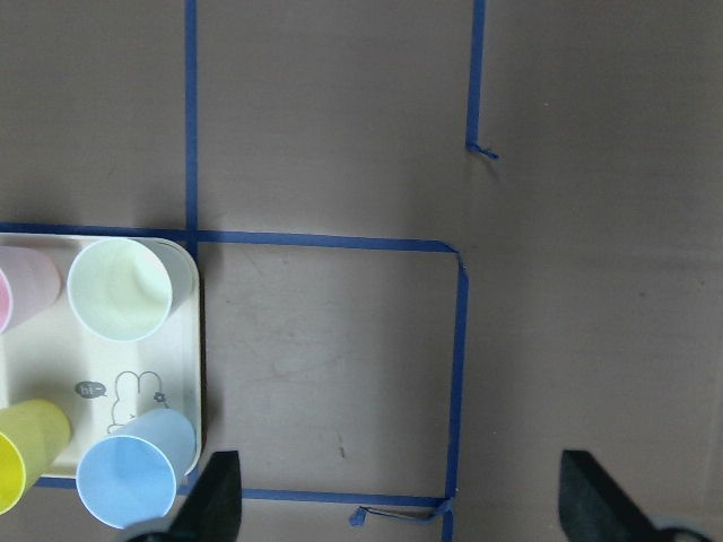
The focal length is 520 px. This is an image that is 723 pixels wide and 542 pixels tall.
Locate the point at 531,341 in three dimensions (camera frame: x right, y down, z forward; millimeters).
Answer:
(150, 61, 471)

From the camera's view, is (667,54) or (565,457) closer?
(565,457)

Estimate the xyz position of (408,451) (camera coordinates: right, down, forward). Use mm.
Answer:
(41, 165, 485)

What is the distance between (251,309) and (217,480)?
13.80 inches

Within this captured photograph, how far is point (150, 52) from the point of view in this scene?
0.441 metres

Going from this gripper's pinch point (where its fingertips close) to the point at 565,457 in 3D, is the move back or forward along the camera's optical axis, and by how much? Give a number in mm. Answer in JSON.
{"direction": "back", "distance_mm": 18}

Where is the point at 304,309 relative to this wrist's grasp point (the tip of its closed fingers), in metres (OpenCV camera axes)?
(-0.066, -0.025, 0.309)

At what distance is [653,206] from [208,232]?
1.277ft

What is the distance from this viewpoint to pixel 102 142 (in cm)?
45.1

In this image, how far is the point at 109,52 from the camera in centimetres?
44.1

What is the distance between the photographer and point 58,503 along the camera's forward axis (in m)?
0.494

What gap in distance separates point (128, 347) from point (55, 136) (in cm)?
19.4

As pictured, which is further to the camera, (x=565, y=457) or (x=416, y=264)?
(x=416, y=264)

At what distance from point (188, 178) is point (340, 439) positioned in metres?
0.271

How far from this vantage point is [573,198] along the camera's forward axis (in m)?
0.454

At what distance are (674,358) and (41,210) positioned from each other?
58.0cm

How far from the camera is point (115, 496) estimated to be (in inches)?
16.85

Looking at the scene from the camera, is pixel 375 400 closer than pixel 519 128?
No

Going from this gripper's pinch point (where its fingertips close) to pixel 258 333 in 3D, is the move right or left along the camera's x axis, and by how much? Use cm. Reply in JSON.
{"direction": "left", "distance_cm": 10.8}

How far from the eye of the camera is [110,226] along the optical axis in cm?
46.2

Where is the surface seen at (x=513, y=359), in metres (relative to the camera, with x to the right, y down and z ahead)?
(0.135, 0.078, 0.473)

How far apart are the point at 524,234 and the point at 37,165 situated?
0.428 meters

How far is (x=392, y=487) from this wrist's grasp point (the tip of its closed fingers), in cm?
35.9

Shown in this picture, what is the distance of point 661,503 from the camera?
1.606ft

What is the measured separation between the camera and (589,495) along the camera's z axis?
4.99 inches
